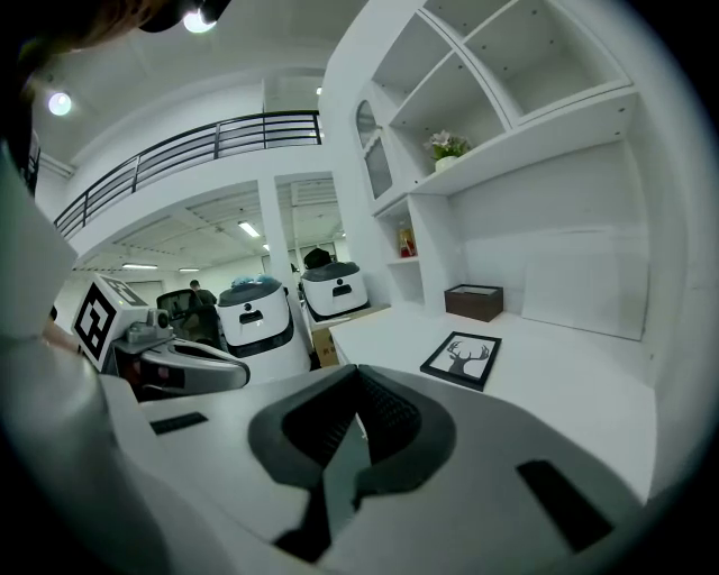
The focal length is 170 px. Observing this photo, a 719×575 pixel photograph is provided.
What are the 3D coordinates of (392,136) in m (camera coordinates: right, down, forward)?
(0.132, -0.591, 0.552)

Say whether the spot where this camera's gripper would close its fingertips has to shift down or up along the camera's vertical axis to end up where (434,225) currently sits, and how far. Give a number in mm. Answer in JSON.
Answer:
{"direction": "up", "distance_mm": 289}

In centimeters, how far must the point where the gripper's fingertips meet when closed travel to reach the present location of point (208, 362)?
12.9

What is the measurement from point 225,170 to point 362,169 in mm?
2083

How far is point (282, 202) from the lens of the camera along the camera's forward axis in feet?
9.58

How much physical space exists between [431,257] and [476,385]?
1.584ft

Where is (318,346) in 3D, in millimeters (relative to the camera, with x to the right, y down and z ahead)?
(-274, 419, 1078)

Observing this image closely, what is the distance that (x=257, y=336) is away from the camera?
1.08 meters

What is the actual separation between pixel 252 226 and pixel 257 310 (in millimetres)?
3003

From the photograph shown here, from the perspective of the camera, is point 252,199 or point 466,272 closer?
point 466,272

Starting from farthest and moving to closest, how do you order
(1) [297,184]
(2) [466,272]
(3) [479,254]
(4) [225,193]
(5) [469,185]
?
(1) [297,184] → (4) [225,193] → (2) [466,272] → (3) [479,254] → (5) [469,185]

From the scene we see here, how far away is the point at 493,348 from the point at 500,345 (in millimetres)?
45

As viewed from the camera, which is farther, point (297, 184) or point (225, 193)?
point (297, 184)

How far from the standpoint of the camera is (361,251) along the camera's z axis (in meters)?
1.78

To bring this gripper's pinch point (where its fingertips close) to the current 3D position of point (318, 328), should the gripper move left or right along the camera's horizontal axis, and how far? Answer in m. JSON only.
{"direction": "left", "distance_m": 0.263}

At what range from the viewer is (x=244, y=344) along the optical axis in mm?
1053

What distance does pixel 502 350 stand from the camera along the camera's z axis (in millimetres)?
350

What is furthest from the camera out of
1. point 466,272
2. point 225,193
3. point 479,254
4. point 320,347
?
point 225,193

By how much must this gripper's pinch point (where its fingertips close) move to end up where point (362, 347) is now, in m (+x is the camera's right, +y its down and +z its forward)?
(0.016, 0.165, 0.452)

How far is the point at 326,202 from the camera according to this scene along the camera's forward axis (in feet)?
11.50

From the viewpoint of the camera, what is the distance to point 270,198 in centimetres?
184.1

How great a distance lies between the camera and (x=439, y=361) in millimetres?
382

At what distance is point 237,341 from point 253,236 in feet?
10.96

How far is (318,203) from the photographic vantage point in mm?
3547

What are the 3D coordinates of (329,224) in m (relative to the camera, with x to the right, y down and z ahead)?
(-0.725, -1.443, 3.960)

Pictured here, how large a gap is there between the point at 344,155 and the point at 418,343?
1.92 metres

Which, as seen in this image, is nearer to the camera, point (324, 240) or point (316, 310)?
point (316, 310)
